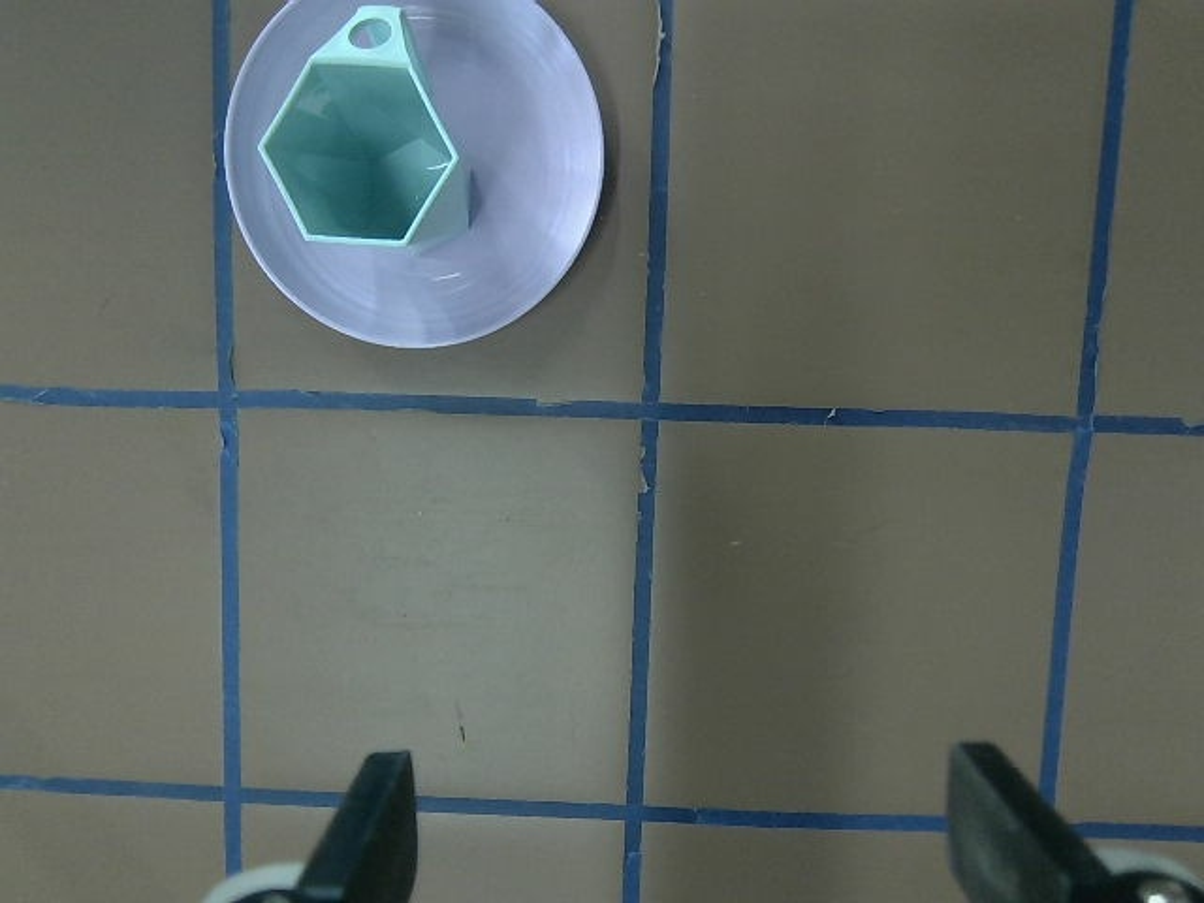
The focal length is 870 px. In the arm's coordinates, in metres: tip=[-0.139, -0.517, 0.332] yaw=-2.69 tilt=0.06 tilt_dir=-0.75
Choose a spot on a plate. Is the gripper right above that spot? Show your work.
Plate: at (518, 236)
Going straight down, the gripper lands at: (646, 518)
Offset right in the picture ≈ -0.068 m
Offset up in the picture ≈ 0.160 m
Picture right, in the arm's axes = (cos(yaw), sin(yaw)) = (cos(-2.69), sin(-2.69)) = (-0.900, -0.436)
Picture up, in the arm's axes = (-sin(yaw), cos(yaw)) = (0.436, -0.900)
Move = offset right · picture right + offset up · picture up = -0.068 · (-0.900, -0.436) + 0.160 · (0.436, -0.900) = (0.131, -0.114) m
Target = tip + move = (-0.139, -0.517) + (0.131, -0.114) = (-0.008, -0.631) m
Distance to move = √(0.131² + (-0.114)²) = 0.174 m
Lined up (within 0.02 m)? 0.174 ≥ 0.02, so no
